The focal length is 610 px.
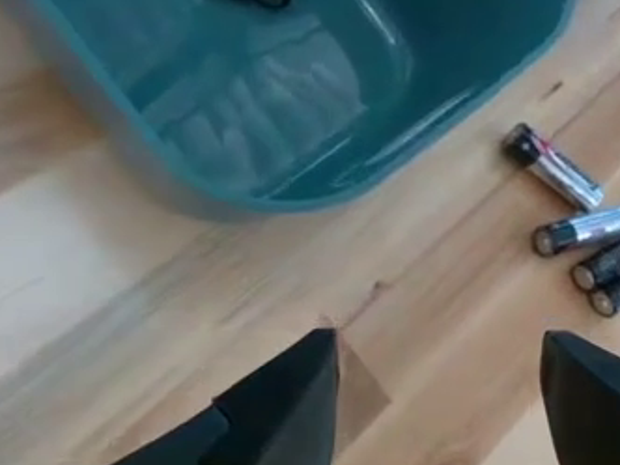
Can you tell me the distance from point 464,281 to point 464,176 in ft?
0.143

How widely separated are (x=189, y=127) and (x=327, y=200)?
0.087m

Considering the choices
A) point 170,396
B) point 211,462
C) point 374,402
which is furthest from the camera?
point 374,402

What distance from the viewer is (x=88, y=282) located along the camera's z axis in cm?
19.2

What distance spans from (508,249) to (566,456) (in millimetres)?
166

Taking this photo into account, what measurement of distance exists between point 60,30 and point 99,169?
0.068 metres

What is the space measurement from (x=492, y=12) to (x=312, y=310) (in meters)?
0.120

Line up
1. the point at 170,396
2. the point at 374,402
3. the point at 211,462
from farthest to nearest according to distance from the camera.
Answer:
the point at 374,402
the point at 170,396
the point at 211,462

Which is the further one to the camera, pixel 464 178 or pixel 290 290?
pixel 464 178

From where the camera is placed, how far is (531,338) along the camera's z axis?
0.240 meters

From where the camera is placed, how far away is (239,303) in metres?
0.205

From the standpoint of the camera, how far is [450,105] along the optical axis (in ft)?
0.598

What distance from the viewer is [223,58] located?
21.7 centimetres

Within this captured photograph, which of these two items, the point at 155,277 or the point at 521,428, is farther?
the point at 521,428

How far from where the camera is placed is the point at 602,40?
0.946 feet

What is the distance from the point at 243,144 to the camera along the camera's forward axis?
21.3cm

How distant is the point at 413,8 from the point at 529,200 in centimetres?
9.3

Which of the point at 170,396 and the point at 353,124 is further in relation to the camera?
the point at 353,124

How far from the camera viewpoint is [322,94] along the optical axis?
0.742 feet

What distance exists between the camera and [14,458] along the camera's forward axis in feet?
0.579

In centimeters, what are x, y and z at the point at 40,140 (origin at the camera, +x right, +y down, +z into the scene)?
(-8.1, -2.7, 19.6)

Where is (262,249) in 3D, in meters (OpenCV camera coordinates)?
(-0.016, 0.006, 0.212)

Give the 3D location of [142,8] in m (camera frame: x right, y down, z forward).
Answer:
(-0.054, -0.074, 0.211)
